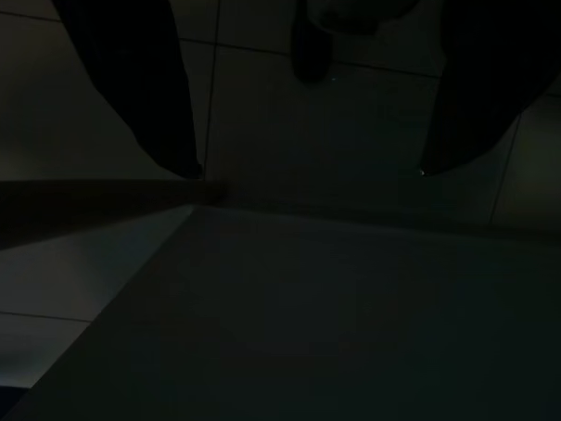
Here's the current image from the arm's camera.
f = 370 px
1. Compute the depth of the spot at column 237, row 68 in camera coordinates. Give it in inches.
24.2 in
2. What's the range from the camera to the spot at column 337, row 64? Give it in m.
0.616 m
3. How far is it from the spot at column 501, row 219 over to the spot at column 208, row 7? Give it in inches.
25.3 in
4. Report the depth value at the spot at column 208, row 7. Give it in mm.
590 mm
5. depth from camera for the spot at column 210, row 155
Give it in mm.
639 mm
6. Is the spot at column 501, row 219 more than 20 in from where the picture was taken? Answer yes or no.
yes
